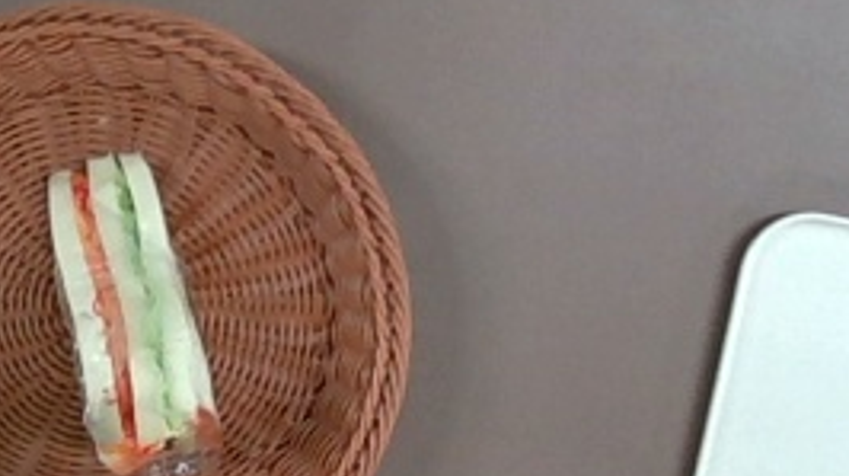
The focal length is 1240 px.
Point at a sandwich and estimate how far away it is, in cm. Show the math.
Location: (145, 381)
Opposite edges: (71, 330), (190, 306)
Apparent span = √((190 − 71)² + (330 − 306)²) = 121 px
True span ≈ 5.1 cm
Depth = focal length × true span / apparent span = 1240 × 5.1 / 121 = 52.3 cm
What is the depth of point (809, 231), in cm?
62.0
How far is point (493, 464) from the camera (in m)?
0.635
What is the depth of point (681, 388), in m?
0.632
